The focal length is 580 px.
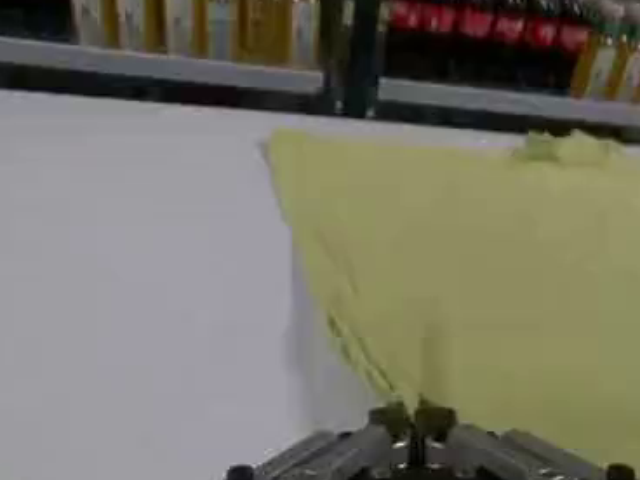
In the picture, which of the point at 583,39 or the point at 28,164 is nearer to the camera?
the point at 28,164

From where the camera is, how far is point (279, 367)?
27.2 centimetres

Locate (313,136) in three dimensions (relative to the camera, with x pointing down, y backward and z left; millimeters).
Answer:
(-99, -566, 4)

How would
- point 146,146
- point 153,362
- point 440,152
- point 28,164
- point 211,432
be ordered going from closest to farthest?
1. point 211,432
2. point 153,362
3. point 28,164
4. point 146,146
5. point 440,152

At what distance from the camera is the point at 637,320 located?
343mm

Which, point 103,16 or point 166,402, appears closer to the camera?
point 166,402

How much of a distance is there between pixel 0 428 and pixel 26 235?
154 millimetres

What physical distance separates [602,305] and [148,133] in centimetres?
39.7

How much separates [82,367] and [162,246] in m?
0.113

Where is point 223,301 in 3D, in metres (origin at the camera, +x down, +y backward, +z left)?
(0.034, -0.315, 0.051)

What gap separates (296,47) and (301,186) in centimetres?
70.2

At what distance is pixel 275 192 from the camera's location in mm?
447

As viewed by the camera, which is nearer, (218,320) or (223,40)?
(218,320)

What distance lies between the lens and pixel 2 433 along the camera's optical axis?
0.224 m

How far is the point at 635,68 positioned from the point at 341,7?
2.148 feet

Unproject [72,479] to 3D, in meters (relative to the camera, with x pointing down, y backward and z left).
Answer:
(0.086, -0.209, 0.088)

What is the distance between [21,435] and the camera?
22.4 centimetres

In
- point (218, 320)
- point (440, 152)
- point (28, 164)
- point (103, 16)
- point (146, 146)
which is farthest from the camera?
point (103, 16)

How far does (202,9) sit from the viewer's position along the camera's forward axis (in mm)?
1049

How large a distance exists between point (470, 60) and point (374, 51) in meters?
0.258

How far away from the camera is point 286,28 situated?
1077 mm

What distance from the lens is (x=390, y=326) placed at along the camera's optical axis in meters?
0.308

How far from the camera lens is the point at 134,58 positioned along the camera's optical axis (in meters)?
1.038
